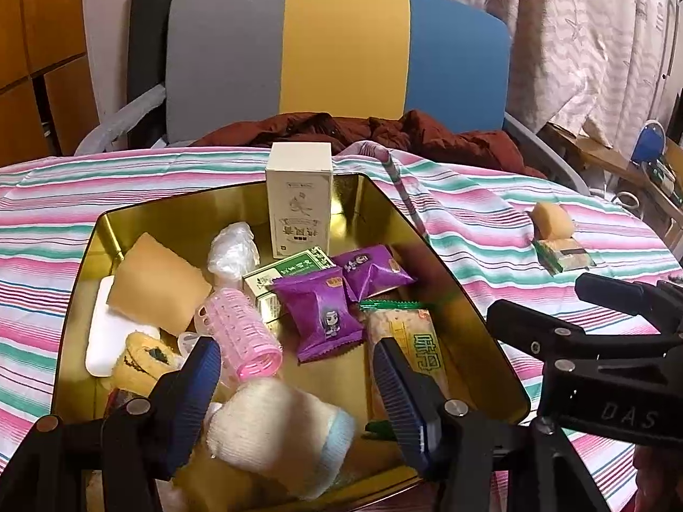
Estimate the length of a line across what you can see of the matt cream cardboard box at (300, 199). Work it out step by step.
Actual size: about 5.0 cm
Edges: (268, 200), (331, 199)
Apparent size = sqrt((331 - 268)^2 + (200 - 199)^2) = 63 px
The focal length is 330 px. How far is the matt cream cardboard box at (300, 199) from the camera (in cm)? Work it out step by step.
Distance = focal length * actual size / apparent size = 330 * 5.0 / 63 = 26.2 cm
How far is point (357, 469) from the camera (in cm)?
16.8
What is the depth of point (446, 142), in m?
0.614
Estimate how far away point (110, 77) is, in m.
1.107
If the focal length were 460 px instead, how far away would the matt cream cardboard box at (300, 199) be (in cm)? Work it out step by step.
Distance = focal length * actual size / apparent size = 460 * 5.0 / 63 = 36.5 cm
